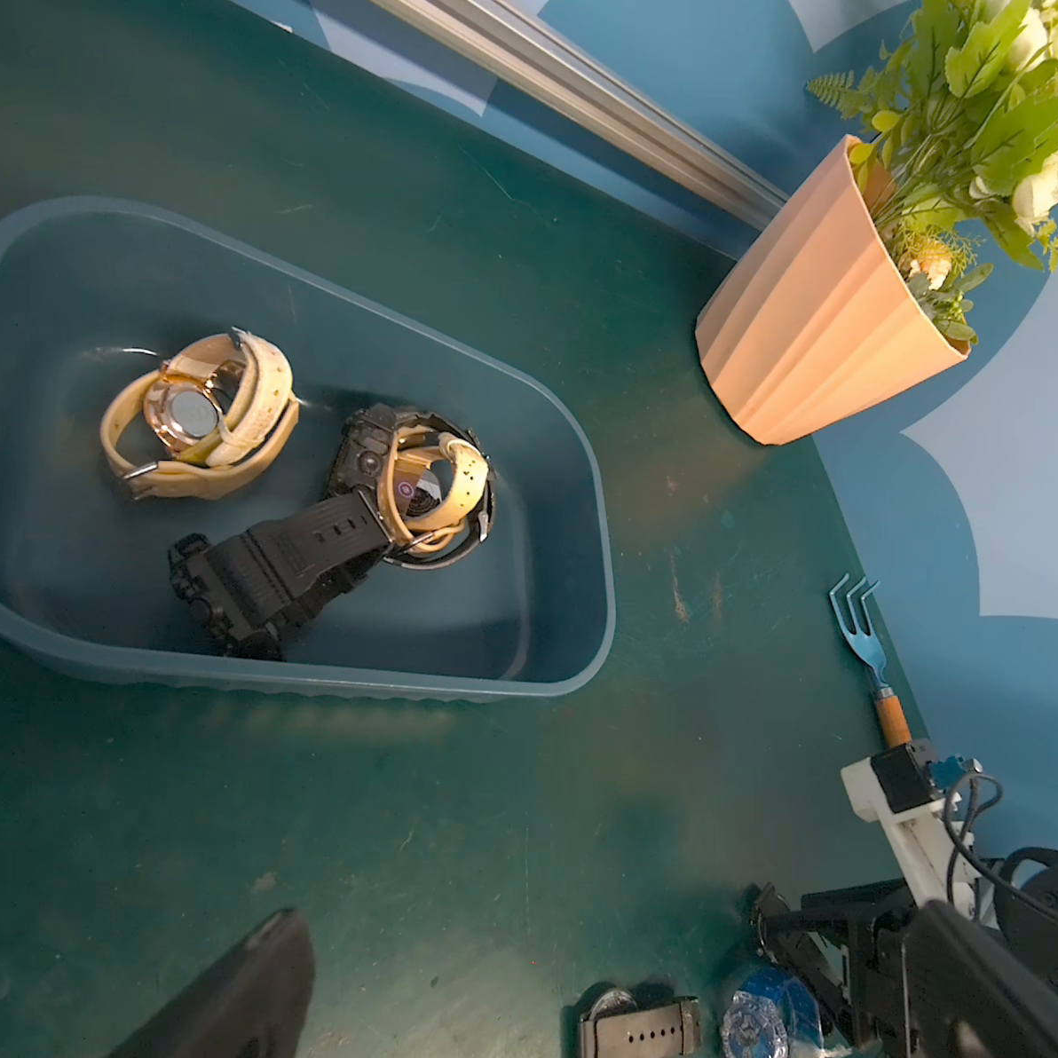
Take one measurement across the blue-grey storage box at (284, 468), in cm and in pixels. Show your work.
Actual size ≈ 16.1 cm
Endpoints: (204, 685), (349, 292)
Apparent size = √((349 - 204)² + (685 - 292)²) = 419 px
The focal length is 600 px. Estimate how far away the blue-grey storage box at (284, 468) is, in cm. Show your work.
Depth = focal length · actual size / apparent size = 600 · 16.1 / 419 = 23.1 cm
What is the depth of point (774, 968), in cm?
36.3
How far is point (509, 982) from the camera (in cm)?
27.1
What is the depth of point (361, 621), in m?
0.28
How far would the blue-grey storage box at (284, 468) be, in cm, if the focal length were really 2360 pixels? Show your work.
Depth = focal length · actual size / apparent size = 2360 · 16.1 / 419 = 90.7 cm
